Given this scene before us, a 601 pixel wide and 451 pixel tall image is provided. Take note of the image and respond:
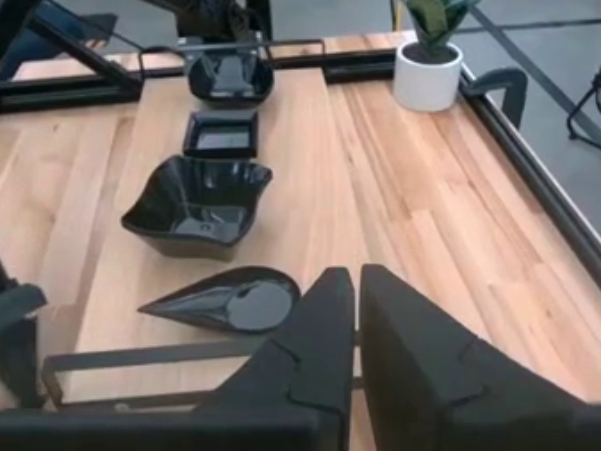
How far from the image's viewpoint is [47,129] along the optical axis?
0.839 meters

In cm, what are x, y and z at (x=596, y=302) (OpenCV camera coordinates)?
(29.0, 7.5, 56.8)

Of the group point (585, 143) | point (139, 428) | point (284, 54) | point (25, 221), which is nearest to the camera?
point (139, 428)

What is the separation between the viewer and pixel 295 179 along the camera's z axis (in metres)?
0.485

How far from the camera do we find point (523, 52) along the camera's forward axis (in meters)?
2.846

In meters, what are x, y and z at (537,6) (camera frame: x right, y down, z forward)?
(1.395, -1.289, 3.305)

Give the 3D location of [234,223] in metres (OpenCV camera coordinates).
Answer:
(-0.046, -0.002, 0.401)

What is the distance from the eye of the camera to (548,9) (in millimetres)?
3253

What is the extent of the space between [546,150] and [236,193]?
6.750 ft

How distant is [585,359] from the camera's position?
520 mm

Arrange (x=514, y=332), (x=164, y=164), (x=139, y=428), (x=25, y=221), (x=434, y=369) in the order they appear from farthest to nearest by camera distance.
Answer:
(x=25, y=221), (x=514, y=332), (x=164, y=164), (x=434, y=369), (x=139, y=428)

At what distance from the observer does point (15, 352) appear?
466 millimetres

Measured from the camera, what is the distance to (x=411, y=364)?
0.072 meters

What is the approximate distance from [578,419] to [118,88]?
926mm

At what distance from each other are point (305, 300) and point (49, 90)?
0.930 metres

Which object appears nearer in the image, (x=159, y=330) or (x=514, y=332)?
(x=159, y=330)

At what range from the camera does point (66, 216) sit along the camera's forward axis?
68.8cm

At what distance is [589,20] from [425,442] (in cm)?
363.8

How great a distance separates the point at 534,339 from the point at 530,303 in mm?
43

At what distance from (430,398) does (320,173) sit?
43.0 cm

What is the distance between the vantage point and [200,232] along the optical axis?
39.3 centimetres

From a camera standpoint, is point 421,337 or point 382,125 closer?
point 421,337
